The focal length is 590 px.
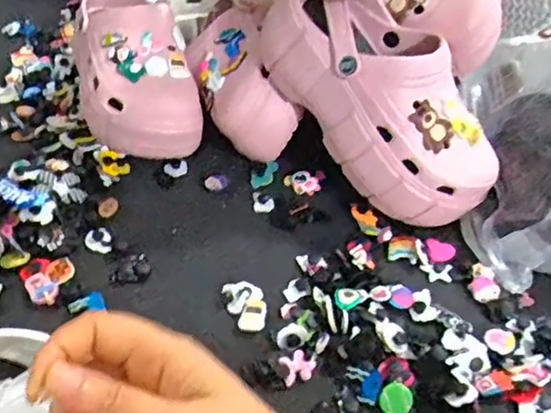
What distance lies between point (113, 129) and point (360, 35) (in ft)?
0.842

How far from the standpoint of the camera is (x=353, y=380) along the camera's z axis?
0.440 meters

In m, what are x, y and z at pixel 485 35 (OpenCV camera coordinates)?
(0.201, -0.164, 0.572)

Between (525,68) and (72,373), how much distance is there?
573 millimetres

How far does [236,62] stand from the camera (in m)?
0.594

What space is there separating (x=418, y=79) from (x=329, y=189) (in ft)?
0.452

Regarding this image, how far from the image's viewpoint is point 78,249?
0.524 m

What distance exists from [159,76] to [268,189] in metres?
0.155

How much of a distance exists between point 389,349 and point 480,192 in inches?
6.85

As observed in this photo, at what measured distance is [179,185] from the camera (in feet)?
1.965

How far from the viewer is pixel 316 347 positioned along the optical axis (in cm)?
45.3

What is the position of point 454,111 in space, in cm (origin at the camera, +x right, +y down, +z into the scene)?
(15.9, -8.5, 52.8)

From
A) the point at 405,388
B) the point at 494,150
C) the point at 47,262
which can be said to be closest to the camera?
the point at 405,388

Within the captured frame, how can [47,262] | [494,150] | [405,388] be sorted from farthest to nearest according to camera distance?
[494,150], [47,262], [405,388]

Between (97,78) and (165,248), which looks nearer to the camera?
(165,248)

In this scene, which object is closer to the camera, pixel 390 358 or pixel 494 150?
pixel 390 358

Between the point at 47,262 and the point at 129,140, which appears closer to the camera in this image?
the point at 47,262

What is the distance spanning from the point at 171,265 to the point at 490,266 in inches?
11.11

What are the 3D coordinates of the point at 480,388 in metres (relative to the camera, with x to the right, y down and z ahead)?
(0.156, 0.138, 0.443)

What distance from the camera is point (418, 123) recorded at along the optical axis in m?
0.506

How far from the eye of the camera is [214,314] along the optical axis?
1.591 ft

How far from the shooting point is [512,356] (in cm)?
46.3

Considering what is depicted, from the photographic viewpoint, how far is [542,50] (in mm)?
641
